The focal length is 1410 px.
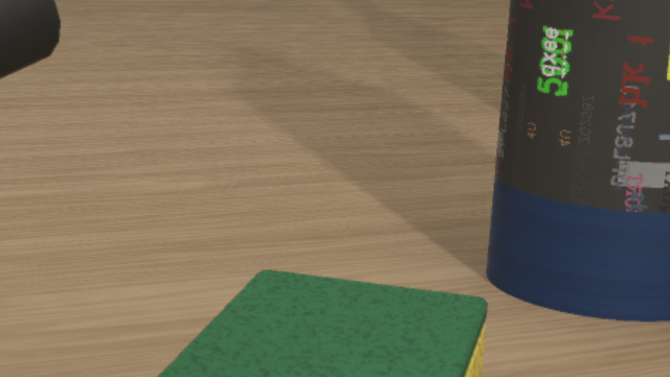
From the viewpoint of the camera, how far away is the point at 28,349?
43.8cm

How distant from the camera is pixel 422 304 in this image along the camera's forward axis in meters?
0.402

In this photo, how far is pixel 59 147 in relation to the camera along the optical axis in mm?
728

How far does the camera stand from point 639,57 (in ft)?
1.599

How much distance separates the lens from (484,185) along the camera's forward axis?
705 millimetres

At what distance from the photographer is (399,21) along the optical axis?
138.8 cm

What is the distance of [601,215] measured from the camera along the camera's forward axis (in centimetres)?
50.2

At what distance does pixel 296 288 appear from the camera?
1.339 ft

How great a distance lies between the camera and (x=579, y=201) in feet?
1.651
